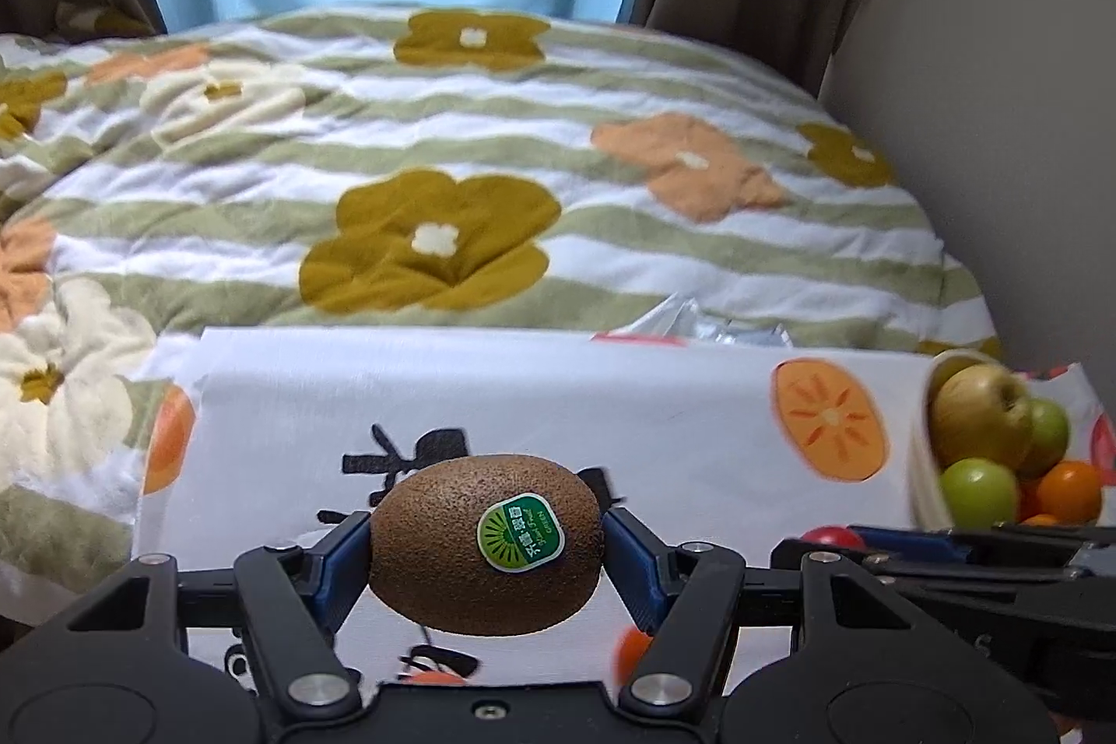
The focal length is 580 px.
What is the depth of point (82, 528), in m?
0.385
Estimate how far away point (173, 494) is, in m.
0.228
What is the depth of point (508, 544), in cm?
12.7
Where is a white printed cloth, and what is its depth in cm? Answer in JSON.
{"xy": [579, 397], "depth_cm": 28.6}
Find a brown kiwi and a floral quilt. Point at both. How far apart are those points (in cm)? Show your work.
Brown kiwi: at (487, 546), depth ≈ 12.6 cm
Floral quilt: at (423, 163), depth ≈ 68.8 cm
Gap across the image ≈ 33.1 cm
Depth gap = 68.8 − 12.6 = 56.2 cm
Distance = √(gap across the image² + depth gap²) = √(33.1² + 56.2²) = 65.2 cm
